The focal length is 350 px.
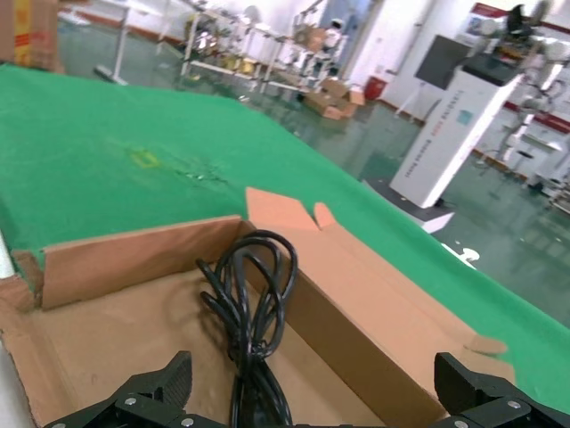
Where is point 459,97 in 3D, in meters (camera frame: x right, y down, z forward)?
(1.024, -0.704, 2.059)

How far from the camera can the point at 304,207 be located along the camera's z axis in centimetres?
54.4

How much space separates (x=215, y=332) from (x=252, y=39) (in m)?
4.779

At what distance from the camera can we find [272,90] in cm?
489.5

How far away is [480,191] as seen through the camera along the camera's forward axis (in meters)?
4.499

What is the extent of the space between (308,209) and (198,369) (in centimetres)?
32.9

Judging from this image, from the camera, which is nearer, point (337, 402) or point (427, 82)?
point (337, 402)

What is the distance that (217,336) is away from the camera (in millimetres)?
283

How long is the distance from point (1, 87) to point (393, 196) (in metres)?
2.113

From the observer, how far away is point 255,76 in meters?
4.459

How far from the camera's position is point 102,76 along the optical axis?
3.002 m

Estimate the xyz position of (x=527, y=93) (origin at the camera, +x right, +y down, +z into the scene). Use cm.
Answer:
(158.7, -80.9, 227.4)

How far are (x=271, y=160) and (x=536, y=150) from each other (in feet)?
19.872

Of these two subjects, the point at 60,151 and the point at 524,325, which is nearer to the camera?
the point at 60,151

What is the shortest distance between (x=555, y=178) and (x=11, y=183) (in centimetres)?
648.1

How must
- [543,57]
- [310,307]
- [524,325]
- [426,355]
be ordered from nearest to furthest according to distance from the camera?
[310,307] < [426,355] < [524,325] < [543,57]

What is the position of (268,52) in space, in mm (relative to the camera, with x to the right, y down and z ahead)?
(-246, -2185, 4638)

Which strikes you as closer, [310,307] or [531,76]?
[310,307]

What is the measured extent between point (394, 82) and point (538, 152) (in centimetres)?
273.5

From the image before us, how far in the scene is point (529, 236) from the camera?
11.940 ft

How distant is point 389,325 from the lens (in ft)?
1.198

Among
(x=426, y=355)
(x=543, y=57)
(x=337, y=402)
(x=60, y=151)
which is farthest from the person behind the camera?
(x=543, y=57)

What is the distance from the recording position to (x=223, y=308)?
10.68 inches
